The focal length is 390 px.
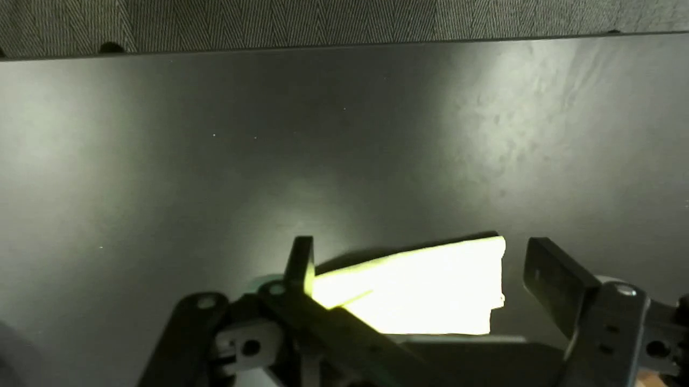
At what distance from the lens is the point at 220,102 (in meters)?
0.43

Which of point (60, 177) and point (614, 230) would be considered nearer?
point (60, 177)

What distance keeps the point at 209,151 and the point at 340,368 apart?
414mm

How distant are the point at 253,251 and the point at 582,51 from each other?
465 mm

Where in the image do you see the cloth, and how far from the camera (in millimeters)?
(425,289), 560 millimeters

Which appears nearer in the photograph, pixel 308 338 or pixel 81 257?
pixel 308 338

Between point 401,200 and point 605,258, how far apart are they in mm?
340

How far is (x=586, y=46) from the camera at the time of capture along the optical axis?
0.45 metres

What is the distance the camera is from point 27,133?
1.369 feet

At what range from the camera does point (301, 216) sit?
0.51 meters

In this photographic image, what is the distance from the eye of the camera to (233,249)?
0.51 m

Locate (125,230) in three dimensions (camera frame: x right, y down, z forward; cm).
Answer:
(-27.1, 4.3, 48.6)

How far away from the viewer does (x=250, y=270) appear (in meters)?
0.53

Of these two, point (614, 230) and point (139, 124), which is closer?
point (139, 124)

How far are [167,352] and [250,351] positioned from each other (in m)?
0.03

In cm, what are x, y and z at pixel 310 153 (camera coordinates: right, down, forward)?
(-4.2, -5.0, 46.9)

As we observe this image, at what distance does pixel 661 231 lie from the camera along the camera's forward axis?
0.59 metres

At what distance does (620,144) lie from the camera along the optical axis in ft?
1.68
